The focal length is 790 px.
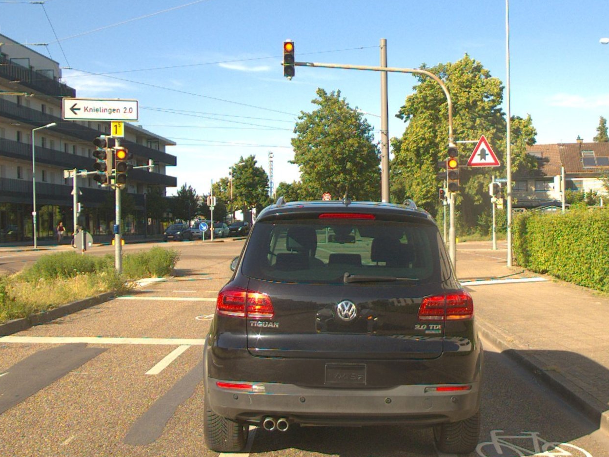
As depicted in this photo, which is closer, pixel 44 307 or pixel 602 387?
pixel 602 387

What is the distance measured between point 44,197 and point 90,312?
59.5 metres

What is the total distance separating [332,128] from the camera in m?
66.4

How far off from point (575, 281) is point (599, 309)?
5.15m

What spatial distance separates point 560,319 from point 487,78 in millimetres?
41558

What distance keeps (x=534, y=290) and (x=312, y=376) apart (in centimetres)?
1215

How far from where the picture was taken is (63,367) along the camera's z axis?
847 centimetres

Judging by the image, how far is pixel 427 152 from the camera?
160ft

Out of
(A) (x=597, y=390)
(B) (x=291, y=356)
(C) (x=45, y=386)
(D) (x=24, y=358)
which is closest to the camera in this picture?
(B) (x=291, y=356)

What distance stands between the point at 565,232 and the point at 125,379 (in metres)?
12.7

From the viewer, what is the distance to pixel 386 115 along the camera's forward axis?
168ft

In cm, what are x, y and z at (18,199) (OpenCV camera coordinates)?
(-2285, -219, 6502)

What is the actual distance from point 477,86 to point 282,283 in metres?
47.2

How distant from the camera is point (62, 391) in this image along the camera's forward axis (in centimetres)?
734

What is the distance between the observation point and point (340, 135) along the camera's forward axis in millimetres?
66110

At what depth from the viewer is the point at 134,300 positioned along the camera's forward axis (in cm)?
1548

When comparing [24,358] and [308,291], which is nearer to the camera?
[308,291]

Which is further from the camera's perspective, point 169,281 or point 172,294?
point 169,281

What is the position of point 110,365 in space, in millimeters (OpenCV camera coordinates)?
(-2057, 1387, 8587)

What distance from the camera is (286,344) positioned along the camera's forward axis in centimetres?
471

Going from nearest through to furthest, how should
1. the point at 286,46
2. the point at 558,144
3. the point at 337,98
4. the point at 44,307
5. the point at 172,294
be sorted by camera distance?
the point at 44,307 < the point at 172,294 < the point at 286,46 < the point at 337,98 < the point at 558,144

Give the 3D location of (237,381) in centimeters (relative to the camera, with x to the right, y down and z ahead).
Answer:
(-39, 86, 469)

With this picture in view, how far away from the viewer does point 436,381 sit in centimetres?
466
